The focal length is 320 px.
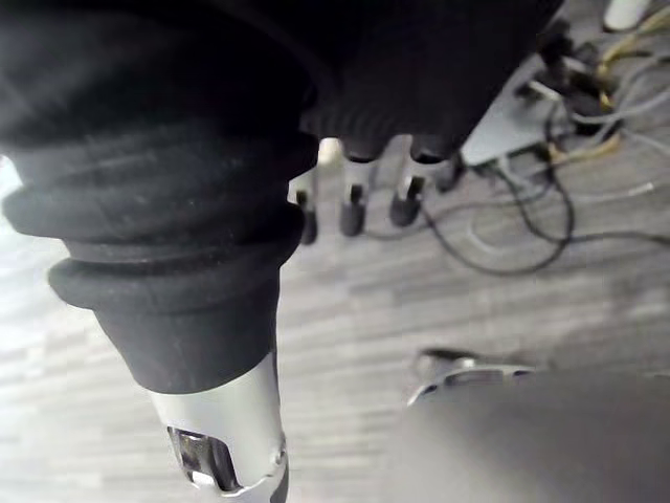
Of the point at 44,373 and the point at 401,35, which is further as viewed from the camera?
the point at 44,373

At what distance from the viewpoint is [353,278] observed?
0.65 metres

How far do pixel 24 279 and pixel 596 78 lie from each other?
1.61 metres

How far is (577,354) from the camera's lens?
0.53 metres

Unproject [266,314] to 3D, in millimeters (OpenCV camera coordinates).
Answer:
(-15, 13, 80)

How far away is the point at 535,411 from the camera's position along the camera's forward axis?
0.19 metres

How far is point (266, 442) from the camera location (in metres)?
0.09

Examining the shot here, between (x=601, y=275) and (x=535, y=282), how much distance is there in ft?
0.33

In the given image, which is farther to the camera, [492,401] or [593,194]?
[593,194]

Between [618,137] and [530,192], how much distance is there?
0.17 meters

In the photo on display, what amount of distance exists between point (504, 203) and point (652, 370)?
0.36 m

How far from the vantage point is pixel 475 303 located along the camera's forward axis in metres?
0.60

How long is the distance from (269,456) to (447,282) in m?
0.59

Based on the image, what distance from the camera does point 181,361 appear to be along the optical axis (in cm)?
7.1

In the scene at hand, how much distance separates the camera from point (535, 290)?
1.869 ft

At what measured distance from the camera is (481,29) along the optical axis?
70 mm

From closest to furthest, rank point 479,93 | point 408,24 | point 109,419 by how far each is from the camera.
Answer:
point 408,24
point 479,93
point 109,419

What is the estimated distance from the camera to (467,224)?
634 mm

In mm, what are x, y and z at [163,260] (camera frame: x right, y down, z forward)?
(-31, -1, 60)

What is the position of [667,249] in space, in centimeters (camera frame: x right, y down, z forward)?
(56.7, -2.2, 51.5)

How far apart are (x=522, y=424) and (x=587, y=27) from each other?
0.83 metres

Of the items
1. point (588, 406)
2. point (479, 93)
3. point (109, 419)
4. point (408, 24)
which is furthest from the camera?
point (109, 419)

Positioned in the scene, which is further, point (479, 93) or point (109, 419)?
point (109, 419)
